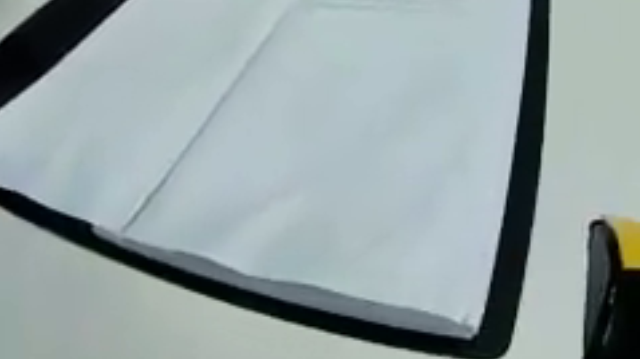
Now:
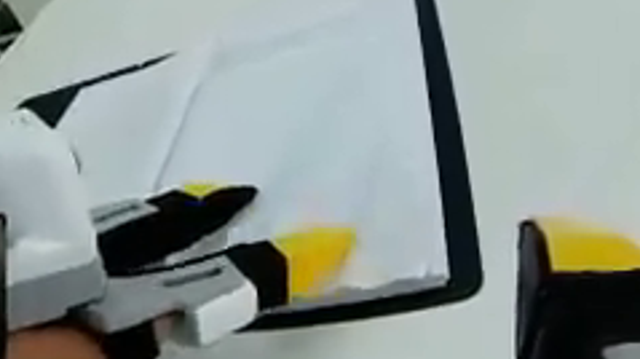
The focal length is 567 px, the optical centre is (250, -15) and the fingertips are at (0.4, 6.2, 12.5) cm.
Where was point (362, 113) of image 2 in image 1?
[449, 111]
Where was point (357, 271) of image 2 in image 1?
[396, 291]
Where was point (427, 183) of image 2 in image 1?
[491, 213]
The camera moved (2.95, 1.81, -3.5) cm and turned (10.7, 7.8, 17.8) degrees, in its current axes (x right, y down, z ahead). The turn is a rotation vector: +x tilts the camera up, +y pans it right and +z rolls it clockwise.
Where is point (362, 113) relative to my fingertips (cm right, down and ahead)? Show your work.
Same point in image 1: (449, 111)
Lens distortion: too large to triangulate
Depth ≈ 33.8 cm
Right of the camera ≈ 6.9 cm
Down from the camera ≈ 7.9 cm
From the fingertips = (right, down, depth) - fingertips = (6.9, 7.9, 33.8) - (0.4, 6.2, 12.5) = (6.5, 1.7, 21.3) cm
Between the fingers? no
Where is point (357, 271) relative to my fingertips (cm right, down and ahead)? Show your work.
Same point in image 1: (396, 291)
Lens distortion: noticeable, but triangulation still works here
With the camera's turn undone = (396, 291) rotated by (-10.7, -7.8, -17.8) degrees = (439, 372)
Disparity in y = 372 - 271 = 101 px
Pixels from centre = 372 - (-15) = 387 px
Depth = (focal length * move down - pixels from centre * move ahead) / disparity = (567 * 1.81 - 387 * (-3.5)) / 101 = (1026.27 - (-1354.5)) / 101 = 2380.77 / 101 = 23.6 cm
Right of the camera ≈ 5.0 cm
Down from the camera ≈ 13.3 cm
From the fingertips = (right, down, depth) - fingertips = (5.0, 13.3, 23.6) - (0.4, 6.2, 12.5) = (4.6, 7.1, 11.1) cm
Between the fingers? no
